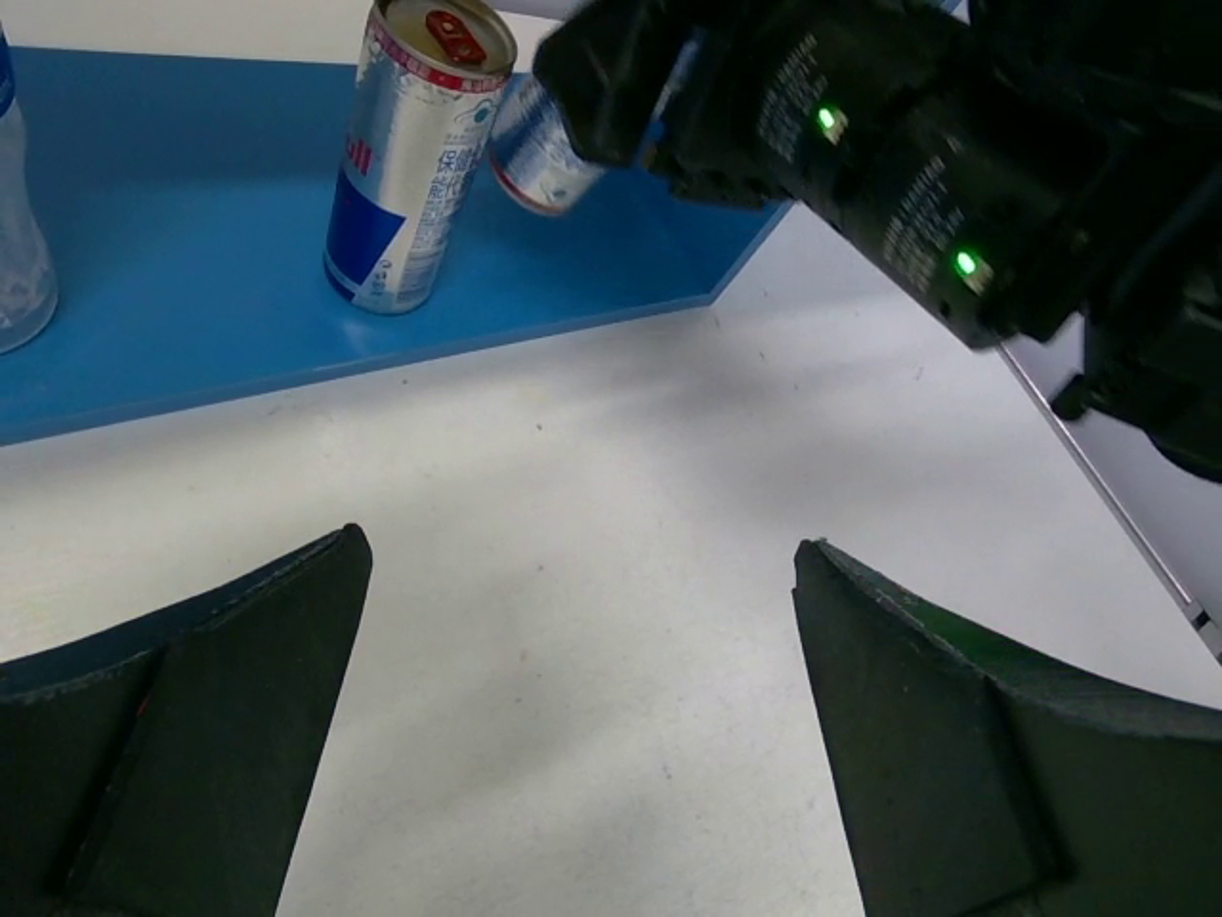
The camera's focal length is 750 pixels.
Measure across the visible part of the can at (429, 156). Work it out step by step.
True size ~ 4.9 cm
Edges: (347, 140), (476, 166)
Size in the image = sqrt((476 - 347)**2 + (166 - 140)**2) = 132 px
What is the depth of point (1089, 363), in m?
0.182
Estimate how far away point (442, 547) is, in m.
0.325
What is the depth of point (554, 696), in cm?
31.4
